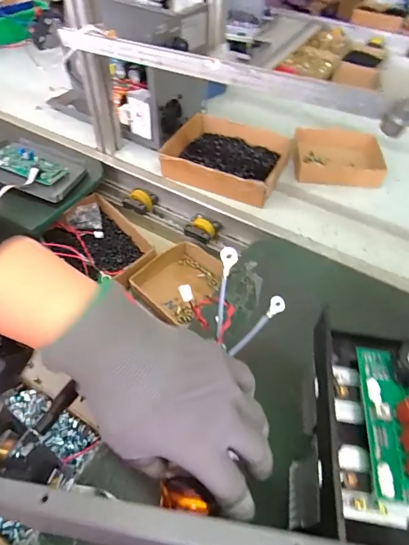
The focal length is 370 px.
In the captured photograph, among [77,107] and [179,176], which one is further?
[77,107]

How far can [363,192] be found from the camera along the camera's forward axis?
757 millimetres

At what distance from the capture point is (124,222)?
745 mm

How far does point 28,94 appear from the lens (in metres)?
1.00

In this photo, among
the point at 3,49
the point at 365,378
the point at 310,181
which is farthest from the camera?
the point at 3,49

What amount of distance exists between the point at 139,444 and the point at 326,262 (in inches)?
19.44

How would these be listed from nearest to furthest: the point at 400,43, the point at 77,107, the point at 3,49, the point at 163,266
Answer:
the point at 163,266, the point at 77,107, the point at 3,49, the point at 400,43

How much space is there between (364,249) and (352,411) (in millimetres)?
411

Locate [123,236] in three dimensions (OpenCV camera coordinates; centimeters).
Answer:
(-15.9, -7.2, 73.7)

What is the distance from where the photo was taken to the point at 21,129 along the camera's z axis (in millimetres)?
888

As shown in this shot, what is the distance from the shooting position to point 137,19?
0.67m

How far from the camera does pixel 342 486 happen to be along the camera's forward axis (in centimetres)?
26.1

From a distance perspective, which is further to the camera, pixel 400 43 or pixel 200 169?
pixel 400 43

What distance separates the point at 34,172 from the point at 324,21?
1.26 m

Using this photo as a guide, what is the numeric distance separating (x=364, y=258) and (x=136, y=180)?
0.48 meters

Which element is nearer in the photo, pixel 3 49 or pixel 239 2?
pixel 3 49

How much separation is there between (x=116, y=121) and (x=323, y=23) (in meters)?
1.04

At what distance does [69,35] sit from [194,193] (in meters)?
0.34

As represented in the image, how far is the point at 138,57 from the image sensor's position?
1.901ft

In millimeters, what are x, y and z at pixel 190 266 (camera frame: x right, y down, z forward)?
(-26, -11, 696)

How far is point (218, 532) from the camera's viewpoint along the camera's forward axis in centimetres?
20.6

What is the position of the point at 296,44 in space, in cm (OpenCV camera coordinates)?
(33.3, -82.5, 134.9)

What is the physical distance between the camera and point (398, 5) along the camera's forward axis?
4.446 ft
